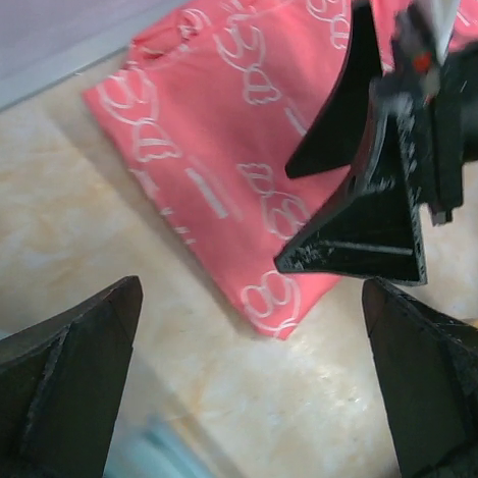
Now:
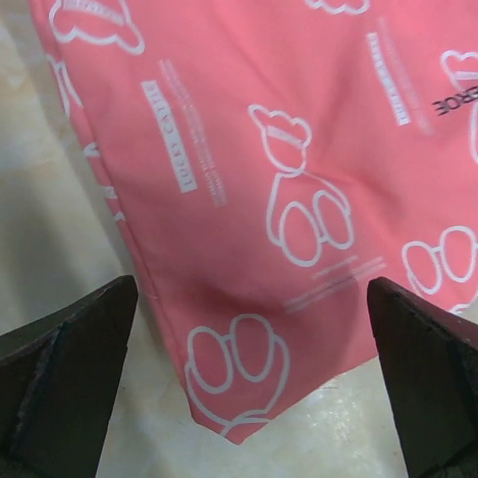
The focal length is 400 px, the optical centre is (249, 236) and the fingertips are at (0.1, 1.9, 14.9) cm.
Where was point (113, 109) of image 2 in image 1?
[176, 187]
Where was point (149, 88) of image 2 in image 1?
[190, 171]
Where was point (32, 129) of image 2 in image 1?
[117, 209]
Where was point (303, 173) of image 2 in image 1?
[274, 192]
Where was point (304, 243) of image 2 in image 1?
[285, 227]
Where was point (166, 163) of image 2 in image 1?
[209, 206]
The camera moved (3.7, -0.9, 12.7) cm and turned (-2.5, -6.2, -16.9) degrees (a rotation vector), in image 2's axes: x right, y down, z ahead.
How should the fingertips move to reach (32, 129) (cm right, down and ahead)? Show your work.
Match in image 1: (117, 209)
Lens distortion: small
Corrected for the turn = (117, 209) rotated by (2.5, 6.2, 16.9) degrees = (178, 162)
Shift in x = 178 - 32 = 146 px
Pixels from centre = 178 - 249 = -71 px
Depth = (focal length × move right - pixels from centre × move ahead) / shift = (400 × 3.7 - (-71) × 12.7) / 146 = (1480 - (-901.7)) / 146 = 2381.7 / 146 = 16.3 cm
Right of the camera ≈ -9.0 cm
Down from the camera ≈ -4.4 cm
Offset = (right, down, depth) - fingertips = (-9.0, -4.4, 16.3) - (0.1, 1.9, 14.9) = (-9.1, -6.3, 1.4) cm
Between the fingers? no
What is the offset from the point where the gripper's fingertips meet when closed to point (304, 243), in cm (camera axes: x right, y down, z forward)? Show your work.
Match in image 1: (285, 227)
Lens distortion: small, but there's too little parallax to triangulate reliably
Estimated depth ≈ 15.0 cm
Right of the camera = (x - centre x) × depth / focal length = (304 - 249) × 15.0 / 400 = 2.1 cm
Down from the camera = (y - centre y) × depth / focal length = (243 - 236) × 15.0 / 400 = 0.3 cm
Offset = (right, down, depth) - fingertips = (2.1, 0.3, 15.0) - (0.1, 1.9, 14.9) = (2.0, -1.6, 0.1) cm
Between the fingers? maybe
